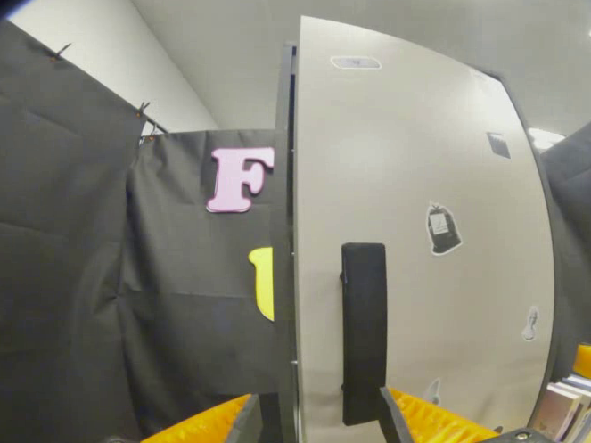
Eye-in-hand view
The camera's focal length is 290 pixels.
Is the camera more than 53 cm away from the surface at (97, 313)?

Yes

How far do you reckon the surface at (162, 71) is from the surface at (134, 406)?

247.8 cm

Does the surface at (285, 156) or the surface at (131, 422) sit farther from the camera?

The surface at (131, 422)

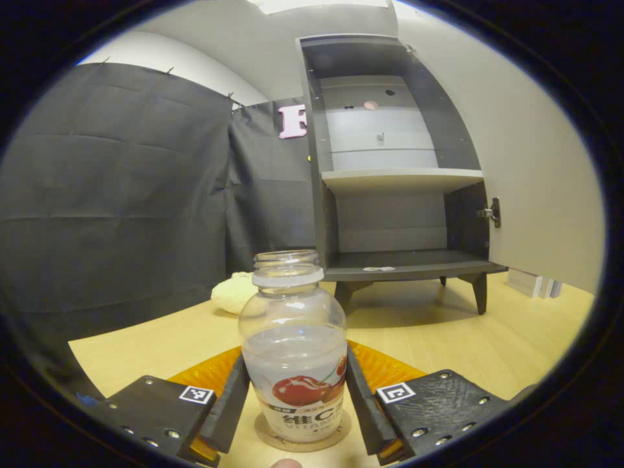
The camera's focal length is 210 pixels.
Is the camera more than 20 cm away from the small white scrap at (377, 268)?

Yes

How far do you reckon the surface at (272, 391) is from the small white scrap at (377, 268)?

35.9 cm

Does the surface at (405, 283) or the surface at (269, 311) sit farther from the camera?

The surface at (405, 283)

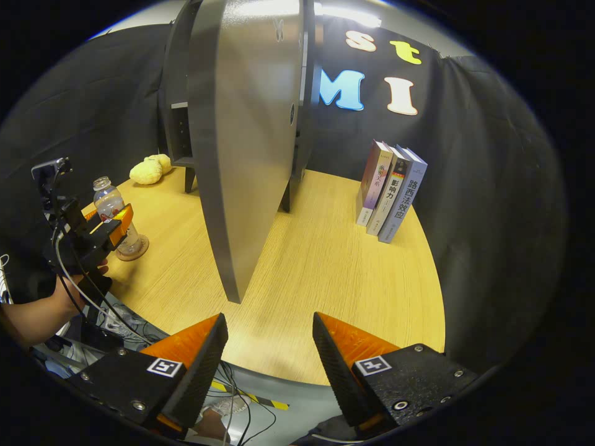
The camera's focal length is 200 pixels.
Is the camera more than 20 cm away from the yellow plush toy at (149, 169)?

Yes

How far do you reckon the wooden table at (343, 279) is from the yellow plush toy at (149, 169)?

67.7 cm

Does the surface at (326, 306) or the surface at (149, 107) sit farther from the camera?

The surface at (149, 107)

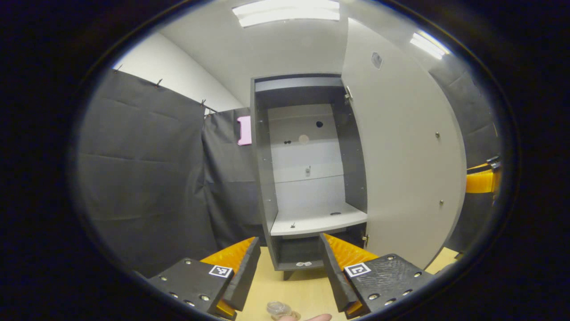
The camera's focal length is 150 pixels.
Is the camera more than 120 cm away from the cabinet at (307, 178)?

No

How far do you reckon the surface at (327, 115) is from the cabinet at (307, 178)?

41.0 cm

Does the surface at (229, 219) or the surface at (356, 93) sit farther from the camera?

The surface at (229, 219)

